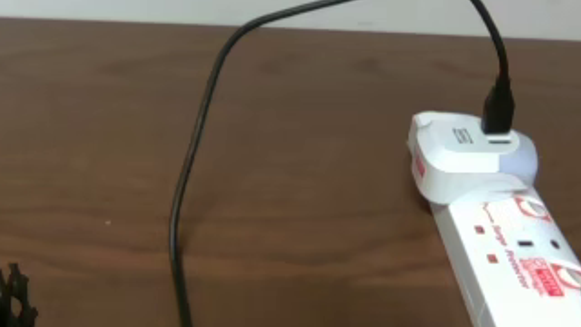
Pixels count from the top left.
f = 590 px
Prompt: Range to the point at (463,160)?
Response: around 347 mm

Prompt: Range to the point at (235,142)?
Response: around 426 mm

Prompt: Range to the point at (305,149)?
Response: around 423 mm

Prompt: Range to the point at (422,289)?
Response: around 319 mm

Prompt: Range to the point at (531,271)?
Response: around 293 mm

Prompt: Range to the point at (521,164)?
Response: around 353 mm

